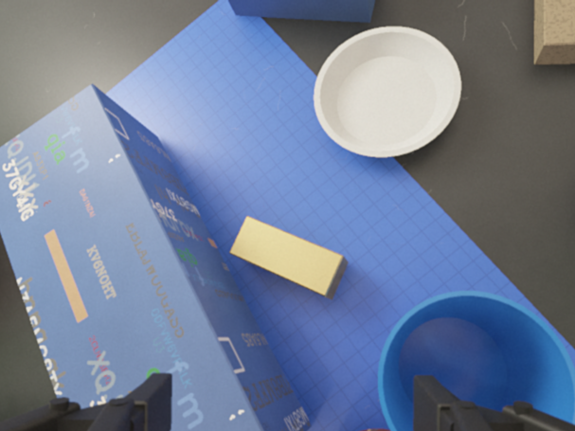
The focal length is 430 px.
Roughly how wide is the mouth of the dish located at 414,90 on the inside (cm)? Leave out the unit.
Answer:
7.8
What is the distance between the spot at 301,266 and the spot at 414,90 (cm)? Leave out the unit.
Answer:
12.9
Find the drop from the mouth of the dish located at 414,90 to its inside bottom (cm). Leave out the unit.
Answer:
1.2
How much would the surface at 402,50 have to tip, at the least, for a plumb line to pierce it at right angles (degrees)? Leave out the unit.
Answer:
48
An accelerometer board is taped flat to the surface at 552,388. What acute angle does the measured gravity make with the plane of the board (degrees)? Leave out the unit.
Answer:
2
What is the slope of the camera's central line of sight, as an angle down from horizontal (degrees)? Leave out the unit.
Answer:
69
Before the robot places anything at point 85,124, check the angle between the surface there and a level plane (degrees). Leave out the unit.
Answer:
0
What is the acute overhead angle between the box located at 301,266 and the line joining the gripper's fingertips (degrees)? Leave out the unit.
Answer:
24
